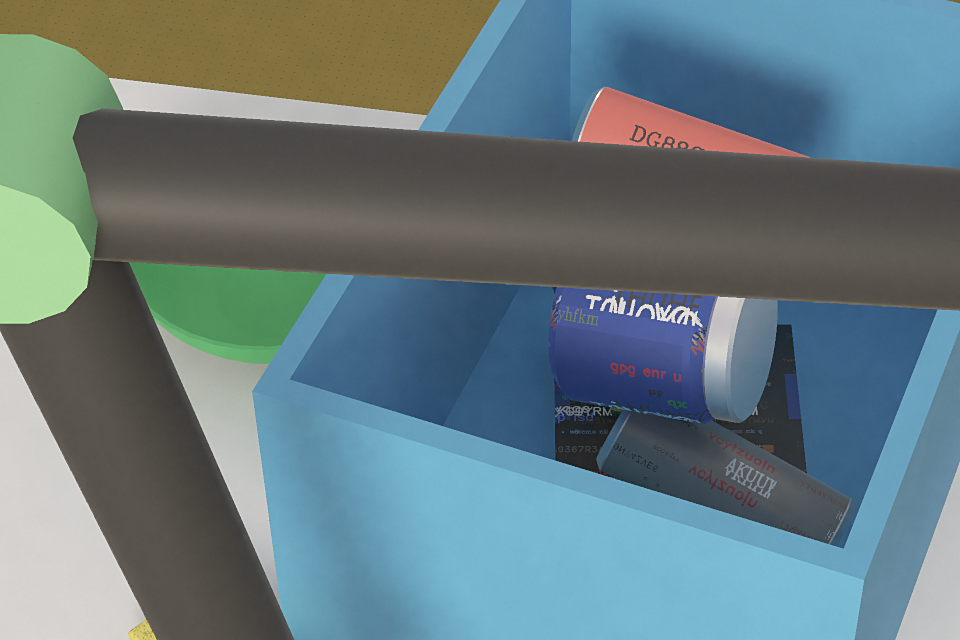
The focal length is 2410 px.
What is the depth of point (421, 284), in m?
1.299
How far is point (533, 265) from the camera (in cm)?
79.8
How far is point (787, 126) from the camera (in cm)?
142.2
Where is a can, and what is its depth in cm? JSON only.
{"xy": [722, 475], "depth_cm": 127.9}
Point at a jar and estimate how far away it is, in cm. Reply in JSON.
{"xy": [663, 352], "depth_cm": 121.7}
